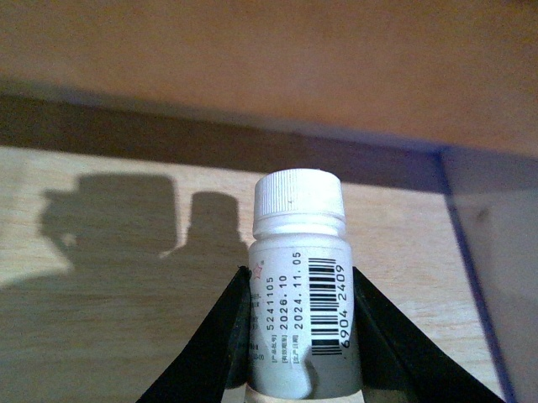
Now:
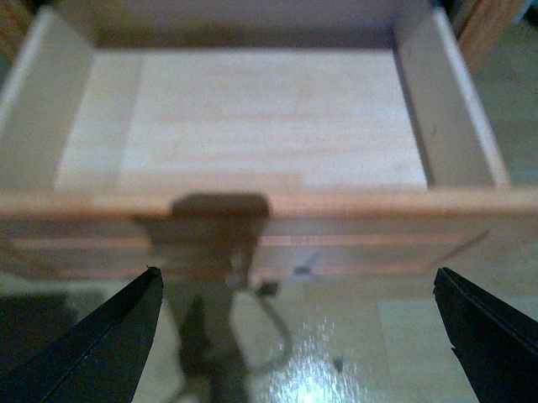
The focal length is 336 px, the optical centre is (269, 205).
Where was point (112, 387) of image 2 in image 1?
on the gripper
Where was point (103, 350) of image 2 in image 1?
on the gripper
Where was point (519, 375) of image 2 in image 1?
on the gripper
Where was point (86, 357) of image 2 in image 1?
on the gripper
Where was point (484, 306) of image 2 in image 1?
on the gripper
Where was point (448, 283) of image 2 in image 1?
on the gripper
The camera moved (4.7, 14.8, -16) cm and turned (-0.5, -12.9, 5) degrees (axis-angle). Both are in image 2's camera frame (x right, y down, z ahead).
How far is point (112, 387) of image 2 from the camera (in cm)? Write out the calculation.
In image 1: it moves with the camera, so can't triangulate
Estimated depth ~ 7.5 cm
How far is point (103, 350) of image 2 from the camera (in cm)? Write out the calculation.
In image 1: it moves with the camera, so can't triangulate
Estimated depth ~ 7.1 cm
